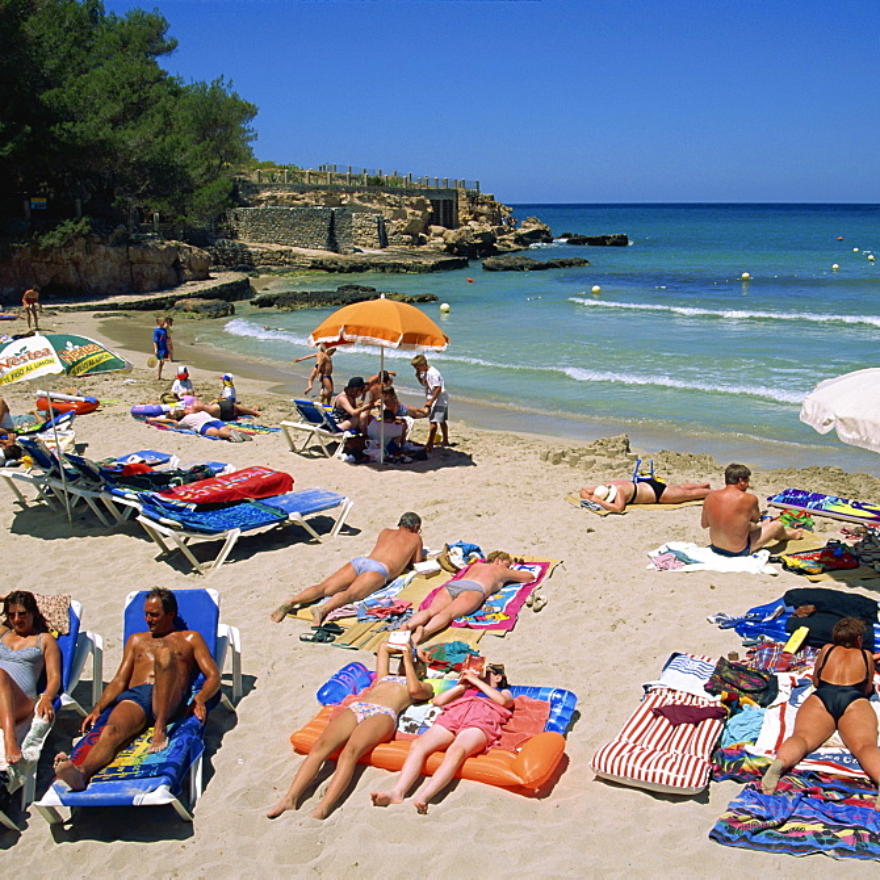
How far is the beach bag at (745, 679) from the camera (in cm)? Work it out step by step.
Edges: (711, 674), (777, 691)
Physical size ≈ 38.0 cm
Apparent size = √((777 − 711)² + (691 − 674)²) = 68 px
Focal length ≈ 890 px
Distance from the camera = focal length × physical size ÷ apparent size = 890 × 38.0 ÷ 68 = 497.4 cm
